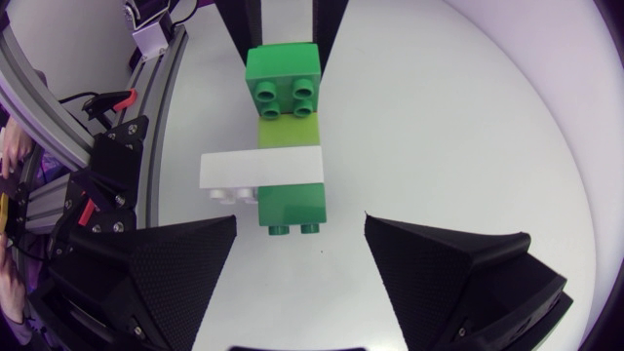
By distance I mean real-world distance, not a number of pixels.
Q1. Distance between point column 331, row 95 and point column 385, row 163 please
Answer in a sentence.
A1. It's about 0.114 m.

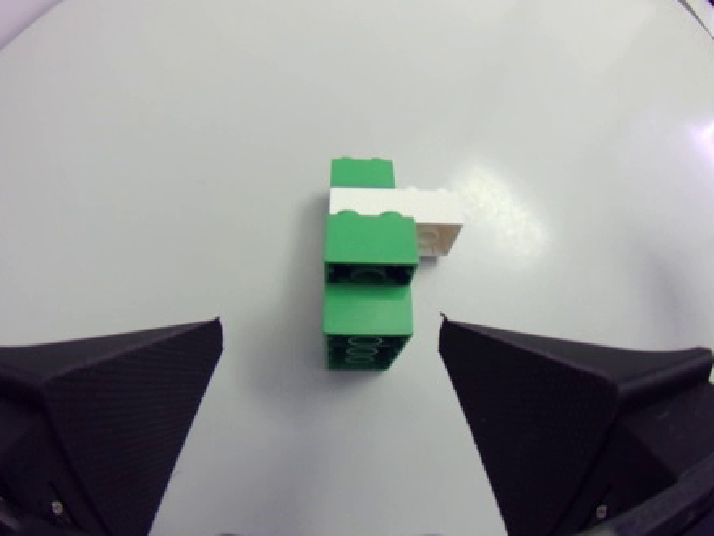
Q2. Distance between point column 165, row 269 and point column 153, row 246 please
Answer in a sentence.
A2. It's about 0.017 m.

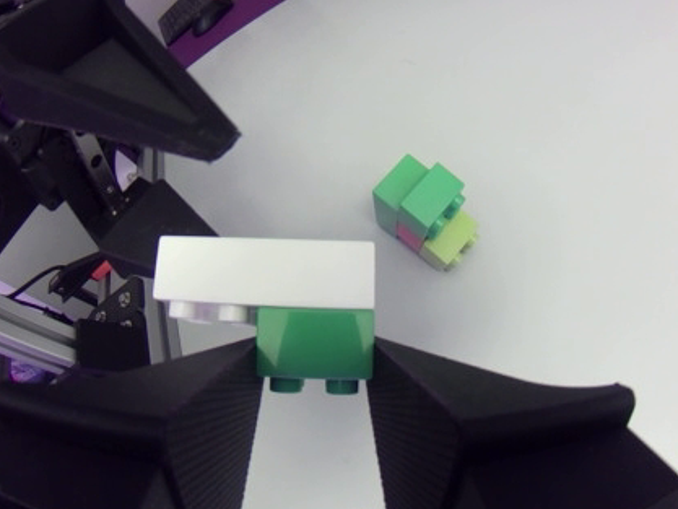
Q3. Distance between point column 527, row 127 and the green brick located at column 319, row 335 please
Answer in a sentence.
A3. It's about 0.247 m.

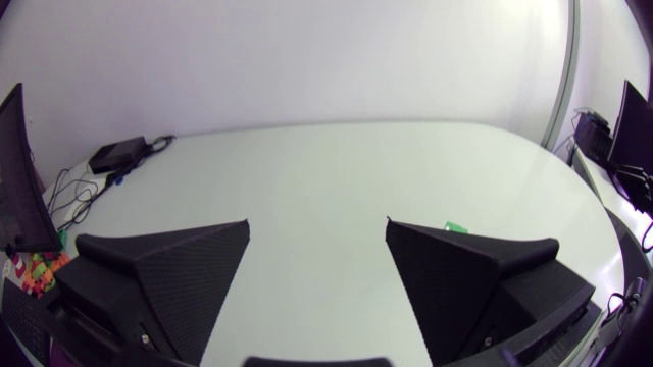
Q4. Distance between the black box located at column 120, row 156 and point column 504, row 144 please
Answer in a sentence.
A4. It's about 1.344 m.

